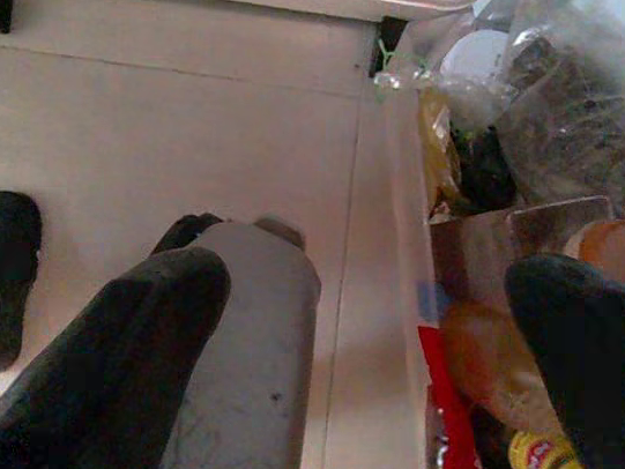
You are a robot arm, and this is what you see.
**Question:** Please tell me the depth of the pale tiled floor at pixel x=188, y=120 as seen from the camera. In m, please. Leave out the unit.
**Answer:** 0.544

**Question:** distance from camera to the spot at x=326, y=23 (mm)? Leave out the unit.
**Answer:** 529

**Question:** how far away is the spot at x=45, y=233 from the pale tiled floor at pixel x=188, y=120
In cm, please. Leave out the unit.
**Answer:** 20.9

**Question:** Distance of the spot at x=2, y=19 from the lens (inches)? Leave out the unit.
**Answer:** 20.1

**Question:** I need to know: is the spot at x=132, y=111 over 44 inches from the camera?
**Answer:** no

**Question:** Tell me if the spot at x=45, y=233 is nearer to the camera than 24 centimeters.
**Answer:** no

